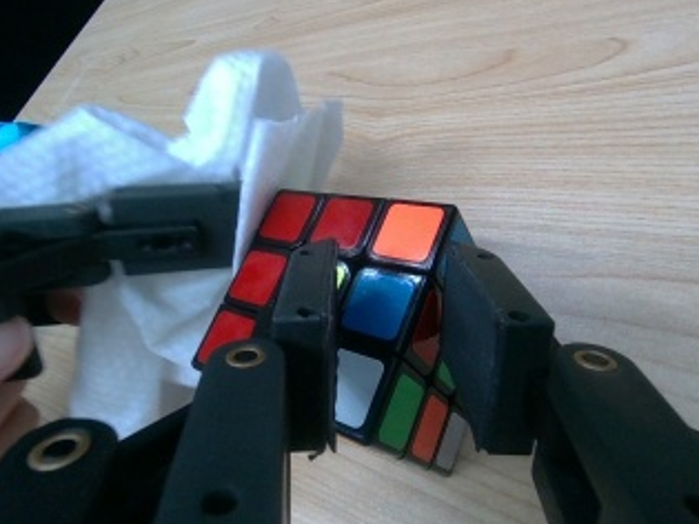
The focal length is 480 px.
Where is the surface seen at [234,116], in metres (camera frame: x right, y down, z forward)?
(-0.031, -0.039, 0.130)

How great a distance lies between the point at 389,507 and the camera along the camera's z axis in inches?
5.45

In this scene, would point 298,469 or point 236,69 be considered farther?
point 298,469

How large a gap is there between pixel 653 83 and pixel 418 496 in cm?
15.6

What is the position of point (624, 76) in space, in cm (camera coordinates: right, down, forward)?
(9.8, -6.6, 17.3)

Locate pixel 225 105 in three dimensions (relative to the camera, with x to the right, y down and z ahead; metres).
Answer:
(-0.034, -0.042, 0.129)

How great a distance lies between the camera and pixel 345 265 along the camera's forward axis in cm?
10.7

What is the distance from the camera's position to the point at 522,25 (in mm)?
209

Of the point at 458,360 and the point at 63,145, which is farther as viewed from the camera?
the point at 63,145

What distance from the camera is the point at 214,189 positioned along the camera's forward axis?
0.126 meters

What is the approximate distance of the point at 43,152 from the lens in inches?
4.71

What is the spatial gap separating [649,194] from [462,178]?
6.1 cm

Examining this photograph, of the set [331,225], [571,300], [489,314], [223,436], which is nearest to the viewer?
[223,436]

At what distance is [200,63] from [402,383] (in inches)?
12.41

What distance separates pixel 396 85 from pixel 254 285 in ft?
0.497

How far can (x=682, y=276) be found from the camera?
0.133 m

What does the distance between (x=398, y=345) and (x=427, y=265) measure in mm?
18

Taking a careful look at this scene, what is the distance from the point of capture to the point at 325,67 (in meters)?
0.262

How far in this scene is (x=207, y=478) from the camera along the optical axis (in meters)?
0.049

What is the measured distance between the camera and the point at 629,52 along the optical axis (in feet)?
0.580

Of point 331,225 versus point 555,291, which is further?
point 555,291

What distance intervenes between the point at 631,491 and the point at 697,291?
10.5 centimetres

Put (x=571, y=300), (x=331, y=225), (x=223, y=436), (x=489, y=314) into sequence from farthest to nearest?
(x=571, y=300) > (x=331, y=225) > (x=489, y=314) > (x=223, y=436)
